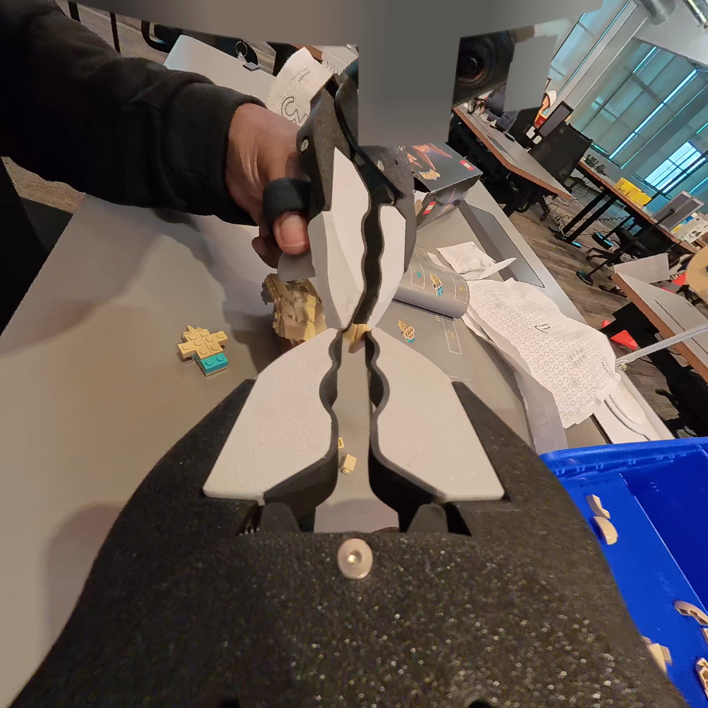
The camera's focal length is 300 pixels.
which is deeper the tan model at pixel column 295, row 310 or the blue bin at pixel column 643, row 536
The blue bin, I'd say.
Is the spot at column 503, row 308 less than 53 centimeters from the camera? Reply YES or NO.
YES
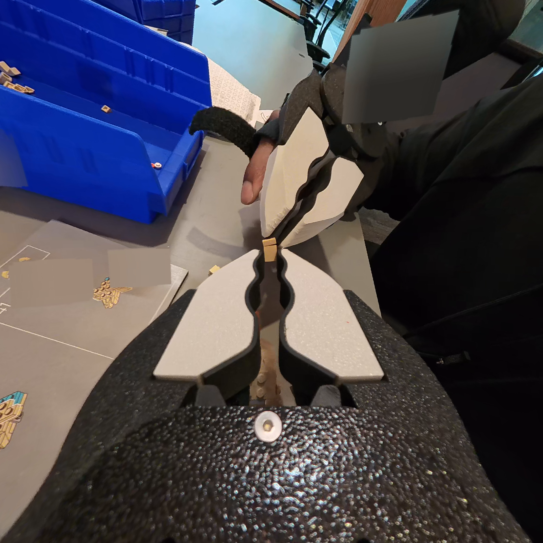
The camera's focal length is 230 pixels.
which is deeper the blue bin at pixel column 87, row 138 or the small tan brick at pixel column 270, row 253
The blue bin, I'd say.
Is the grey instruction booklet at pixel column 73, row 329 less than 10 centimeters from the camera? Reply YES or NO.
NO
